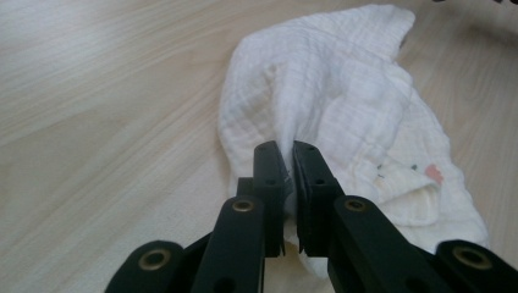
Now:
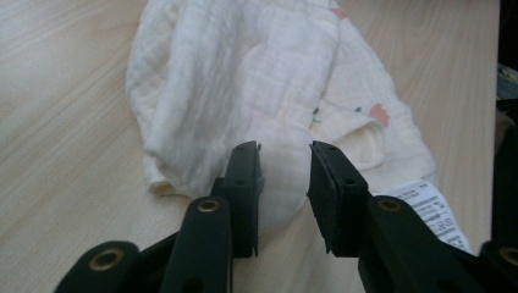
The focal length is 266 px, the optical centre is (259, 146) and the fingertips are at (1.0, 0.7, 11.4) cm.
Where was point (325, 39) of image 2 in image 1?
[399, 97]
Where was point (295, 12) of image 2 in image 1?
[372, 67]
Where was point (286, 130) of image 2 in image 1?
[355, 182]
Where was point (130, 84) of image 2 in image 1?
[223, 124]
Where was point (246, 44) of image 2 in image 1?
[329, 97]
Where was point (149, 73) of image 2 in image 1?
[242, 118]
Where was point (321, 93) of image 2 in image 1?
[387, 149]
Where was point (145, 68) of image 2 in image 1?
[239, 114]
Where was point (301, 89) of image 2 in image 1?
[373, 146]
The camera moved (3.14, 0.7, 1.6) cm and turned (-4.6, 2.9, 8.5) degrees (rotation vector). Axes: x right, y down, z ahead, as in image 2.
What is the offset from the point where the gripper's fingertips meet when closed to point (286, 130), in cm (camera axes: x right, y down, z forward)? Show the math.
Match in image 1: (355, 182)
Lens distortion: small
With the camera's turn undone = (355, 182) rotated by (4.6, -2.9, -8.5) degrees = (342, 147)
Shift in x = 342 - 286 = 56 px
Pixels from centre = 342 - 259 = 83 px
Depth = (focal length · move right - pixels from centre · move ahead) / shift = (266 · 3.14 - 83 · 1.6) / 56 = (835.24 - 132.8) / 56 = 702.44 / 56 = 12.5 cm
Right of the camera = (x - centre x) · depth / focal length = (286 - 259) · 12.5 / 266 = 1.3 cm
Down from the camera = (y - centre y) · depth / focal length = (130 - 146) · 12.5 / 266 = -0.8 cm
Offset = (right, down, depth) - fingertips = (1.3, -0.8, 12.5) - (1.0, 0.7, 11.4) = (0.3, -1.5, 1.1) cm
Between the fingers? no
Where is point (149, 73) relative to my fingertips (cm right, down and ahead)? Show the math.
Match in image 1: (242, 118)
Lens distortion: small
With the camera's turn undone = (242, 118) rotated by (4.6, -2.9, -8.5) degrees = (223, 100)
Shift in x = 223 - 149 = 74 px
Pixels from centre = 223 - 259 = -36 px
Depth = (focal length · move right - pixels from centre · move ahead) / shift = (266 · 3.14 - (-36) · 1.6) / 74 = (835.24 - (-57.6)) / 74 = 892.84 / 74 = 12.1 cm
Right of the camera = (x - centre x) · depth / focal length = (149 - 259) · 12.1 / 266 = -5.0 cm
Down from the camera = (y - centre y) · depth / focal length = (73 - 146) · 12.1 / 266 = -3.3 cm
Offset = (right, down, depth) - fingertips = (-5.0, -3.3, 12.1) - (1.0, 0.7, 11.4) = (-6.0, -4.0, 0.7) cm
Between the fingers? no
